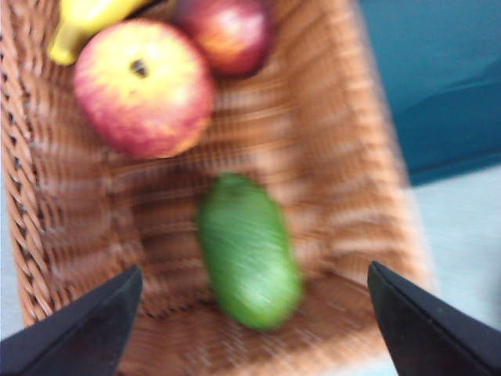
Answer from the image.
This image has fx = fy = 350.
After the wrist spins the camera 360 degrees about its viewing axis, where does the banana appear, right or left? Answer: left
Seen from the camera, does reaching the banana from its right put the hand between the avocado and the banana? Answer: yes
